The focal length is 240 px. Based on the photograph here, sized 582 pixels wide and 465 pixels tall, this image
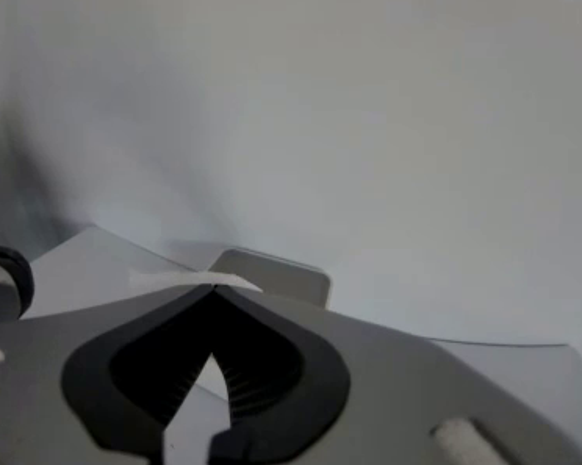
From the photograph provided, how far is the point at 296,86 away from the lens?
17.7 centimetres

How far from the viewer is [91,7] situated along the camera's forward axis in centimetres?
14.0

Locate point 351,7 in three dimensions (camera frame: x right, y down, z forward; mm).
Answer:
(60, -161, 133)

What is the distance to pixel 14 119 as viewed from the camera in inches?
12.30

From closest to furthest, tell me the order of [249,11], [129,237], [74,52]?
1. [249,11]
2. [74,52]
3. [129,237]

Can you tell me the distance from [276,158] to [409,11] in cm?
16.6

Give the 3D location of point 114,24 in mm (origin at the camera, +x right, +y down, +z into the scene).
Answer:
(-197, -245, 155)

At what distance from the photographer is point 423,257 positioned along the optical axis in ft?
0.774

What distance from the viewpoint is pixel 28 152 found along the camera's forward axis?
0.363 meters

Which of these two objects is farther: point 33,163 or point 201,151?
point 33,163

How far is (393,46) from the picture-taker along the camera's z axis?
14.6 centimetres

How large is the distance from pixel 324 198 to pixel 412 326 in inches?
7.51

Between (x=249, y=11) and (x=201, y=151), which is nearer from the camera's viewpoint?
(x=249, y=11)

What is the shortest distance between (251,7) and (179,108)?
0.423 feet

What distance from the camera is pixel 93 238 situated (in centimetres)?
35.4

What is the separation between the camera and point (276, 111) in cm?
19.2

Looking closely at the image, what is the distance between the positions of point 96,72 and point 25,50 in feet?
1.076

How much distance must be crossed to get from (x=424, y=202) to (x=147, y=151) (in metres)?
0.311

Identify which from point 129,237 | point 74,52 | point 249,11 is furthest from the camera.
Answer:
point 129,237

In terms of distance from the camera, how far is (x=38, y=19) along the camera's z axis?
5.82 inches

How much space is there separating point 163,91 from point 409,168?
0.840 feet

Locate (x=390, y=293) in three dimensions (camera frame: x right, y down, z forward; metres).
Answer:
(0.107, 0.067, 0.267)

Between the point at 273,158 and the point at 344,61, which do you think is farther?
the point at 273,158
